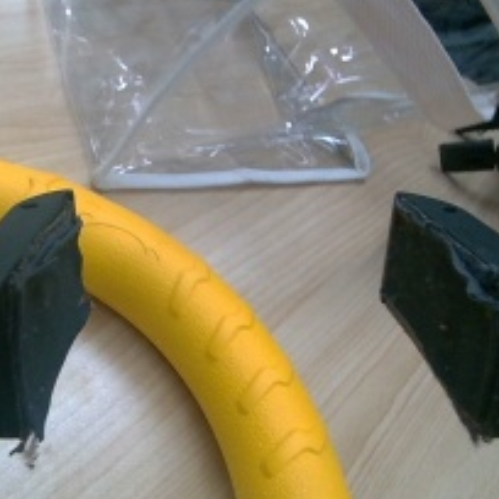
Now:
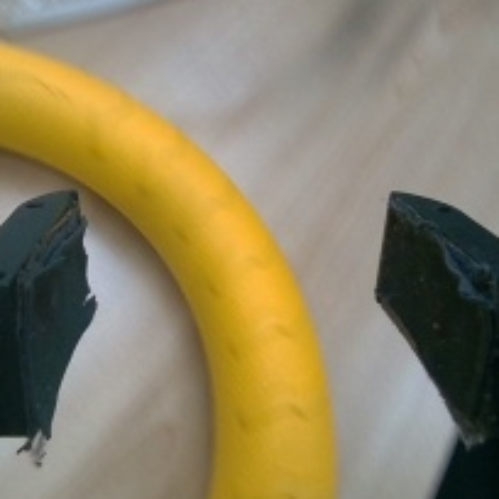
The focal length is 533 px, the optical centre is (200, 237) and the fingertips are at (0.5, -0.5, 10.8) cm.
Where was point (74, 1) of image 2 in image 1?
[162, 175]
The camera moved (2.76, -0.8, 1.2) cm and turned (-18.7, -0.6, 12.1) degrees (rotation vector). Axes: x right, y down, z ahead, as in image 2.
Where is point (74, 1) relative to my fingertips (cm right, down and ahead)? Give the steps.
Match in image 1: (162, 175)
Lens distortion: small
With the camera's turn undone = (162, 175) rotated by (18.7, 0.6, -12.1) degrees = (131, -4)
Parallax in x = 131 − 74 = 57 px
Pixels from centre = 131 − 200 = -69 px
Depth = (focal length × move right − pixels from centre × move ahead) ÷ parallax = (533 × 2.76 − (-69) × 1.2) ÷ 57 = (1471.08 − (-82.8)) ÷ 57 = 1553.88 ÷ 57 = 27.3 cm
Right of the camera ≈ -6.5 cm
Down from the camera ≈ -12.2 cm
From the fingertips = (right, down, depth) − fingertips = (-6.5, -12.2, 27.3) − (0.5, -0.5, 10.8) = (-7.0, -11.7, 16.5) cm
Would closing now pinch that exact spot? no
